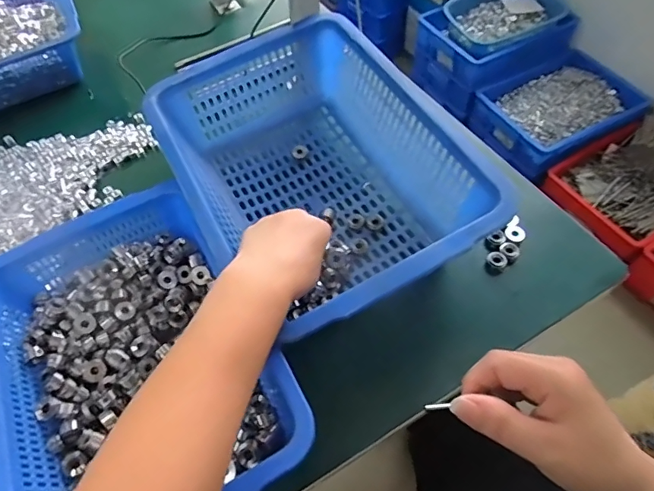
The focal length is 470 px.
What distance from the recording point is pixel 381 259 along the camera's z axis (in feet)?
1.746

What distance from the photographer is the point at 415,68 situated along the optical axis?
1722 millimetres

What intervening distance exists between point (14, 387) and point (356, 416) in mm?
314

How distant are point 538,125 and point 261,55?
1.166m

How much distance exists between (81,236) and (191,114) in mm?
198

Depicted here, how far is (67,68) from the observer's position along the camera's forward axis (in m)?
0.694

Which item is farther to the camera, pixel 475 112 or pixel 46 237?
pixel 475 112

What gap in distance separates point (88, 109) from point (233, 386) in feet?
1.973

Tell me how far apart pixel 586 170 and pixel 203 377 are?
139.5cm

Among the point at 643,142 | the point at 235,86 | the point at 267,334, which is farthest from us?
the point at 643,142

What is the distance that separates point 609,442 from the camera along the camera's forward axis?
305mm

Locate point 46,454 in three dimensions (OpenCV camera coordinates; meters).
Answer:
(-0.239, 0.177, 0.393)

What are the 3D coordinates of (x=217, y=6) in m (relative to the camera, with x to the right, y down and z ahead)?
(-0.206, -0.448, 0.842)

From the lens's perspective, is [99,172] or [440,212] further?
[99,172]

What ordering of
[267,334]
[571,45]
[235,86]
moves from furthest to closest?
[571,45]
[235,86]
[267,334]

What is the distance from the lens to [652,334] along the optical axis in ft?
4.016

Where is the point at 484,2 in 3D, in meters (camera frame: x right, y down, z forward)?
(0.552, -0.855, 1.645)

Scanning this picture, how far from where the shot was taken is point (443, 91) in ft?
5.441

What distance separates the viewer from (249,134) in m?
0.619

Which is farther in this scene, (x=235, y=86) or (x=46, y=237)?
(x=235, y=86)

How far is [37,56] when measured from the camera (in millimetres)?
660

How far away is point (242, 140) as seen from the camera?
2.023 ft

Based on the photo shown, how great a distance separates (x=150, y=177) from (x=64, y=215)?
12.4 cm
